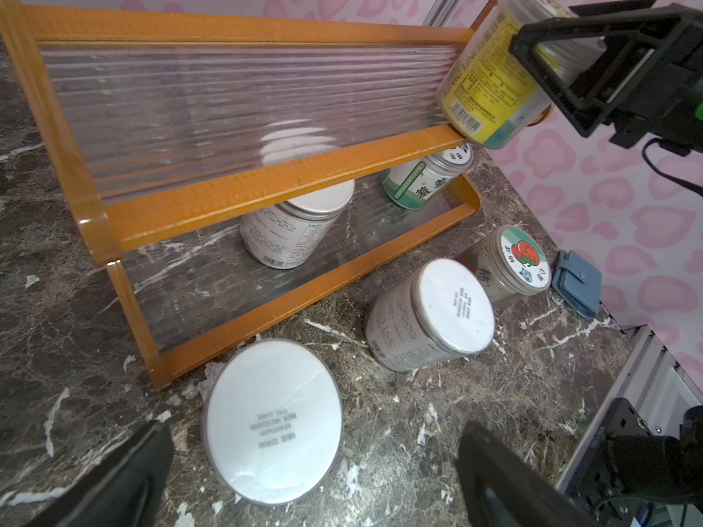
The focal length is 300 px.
Q1. Distance from the end of the fingers to the green-label jar near (417, 182), please. Give it in cm. Tell me briefly.
A1. Approximately 36.1 cm.

